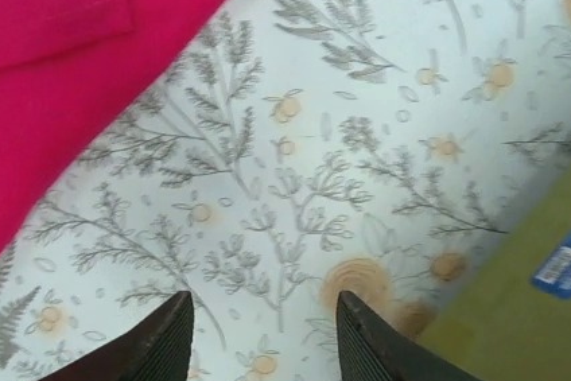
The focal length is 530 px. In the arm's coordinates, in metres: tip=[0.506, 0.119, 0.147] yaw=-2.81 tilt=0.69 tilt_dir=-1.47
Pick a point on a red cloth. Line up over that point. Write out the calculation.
Red cloth: at (72, 3)
Going straight down, the gripper lands at: (222, 222)
Error right in the image ≈ -0.065 m
Error up in the image ≈ 0.103 m
Image right, in the arm's axes = (cos(yaw), sin(yaw)) = (cos(-2.81), sin(-2.81)) = (-0.946, -0.326)
Image up, in the arm's axes = (-sin(yaw), cos(yaw)) = (0.326, -0.946)
Move = error right × image right + error up × image up = -0.065 × (-0.946, -0.326) + 0.103 × (0.326, -0.946) = (0.095, -0.076) m
Goal = tip + move = (0.506, 0.119) + (0.095, -0.076) = (0.601, 0.043) m
Distance to move = √(0.095² + (-0.076)²) = 0.122 m
Lined up to begin with (within 0.02 m)? 0.122 ≥ 0.02, so no
